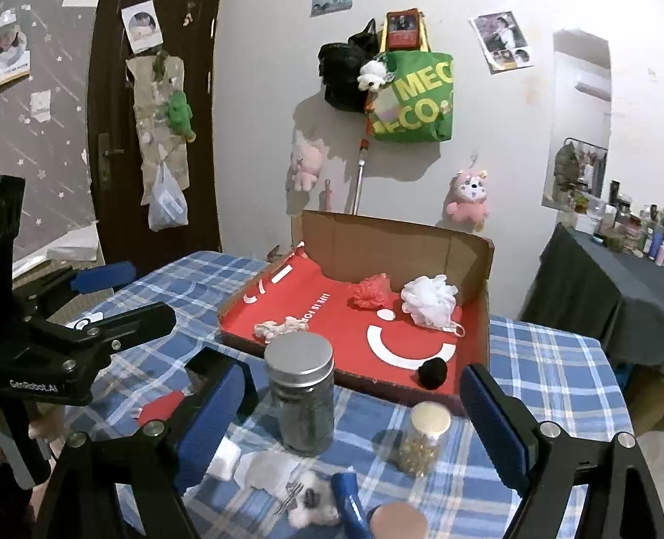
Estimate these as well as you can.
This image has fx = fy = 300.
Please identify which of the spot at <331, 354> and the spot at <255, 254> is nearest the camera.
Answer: The spot at <331, 354>.
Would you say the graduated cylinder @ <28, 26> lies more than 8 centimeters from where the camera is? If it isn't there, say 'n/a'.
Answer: n/a
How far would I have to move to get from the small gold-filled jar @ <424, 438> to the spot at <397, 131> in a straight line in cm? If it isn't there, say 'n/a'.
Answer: Approximately 109.9 centimeters.
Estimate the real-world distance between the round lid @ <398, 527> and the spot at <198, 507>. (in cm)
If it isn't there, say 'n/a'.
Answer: Approximately 18.7 centimeters.
